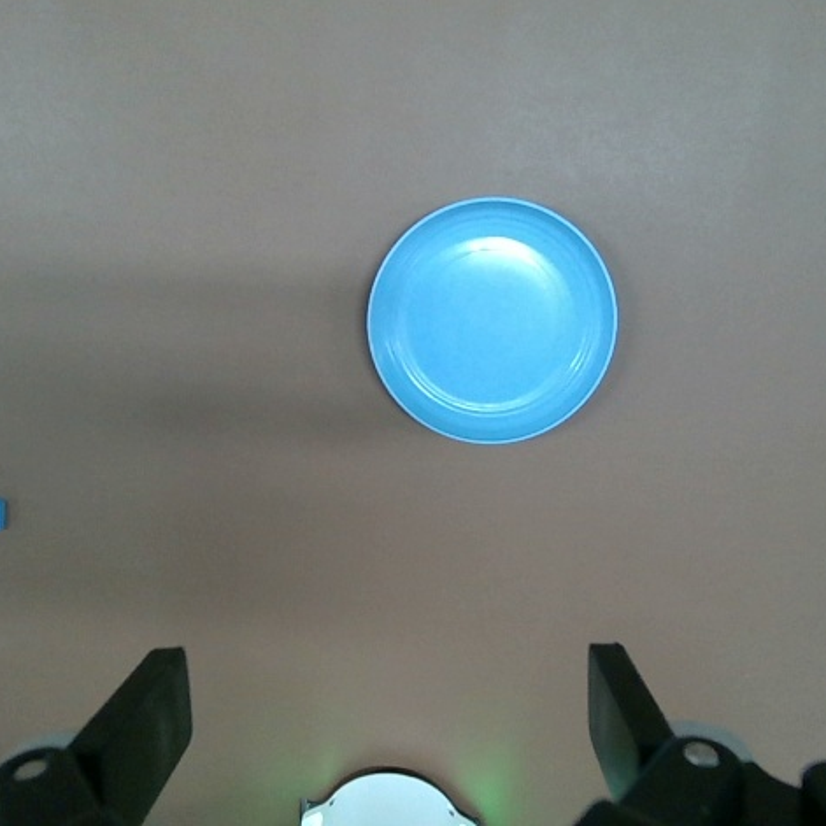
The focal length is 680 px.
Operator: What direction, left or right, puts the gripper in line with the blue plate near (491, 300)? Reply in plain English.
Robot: Relative to my fingers, the blue plate near (491, 300) is on my right.
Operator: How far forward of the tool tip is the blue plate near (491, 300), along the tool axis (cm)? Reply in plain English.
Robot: Ignoring sideways offset, the blue plate near (491, 300) is ahead of the fingertips along the tool axis by 40.1 centimetres.
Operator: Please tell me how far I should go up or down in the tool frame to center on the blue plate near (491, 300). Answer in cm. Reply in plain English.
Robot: In the end effector's frame, the vertical correction needed to align with the blue plate near (491, 300) is 10.1 centimetres up.
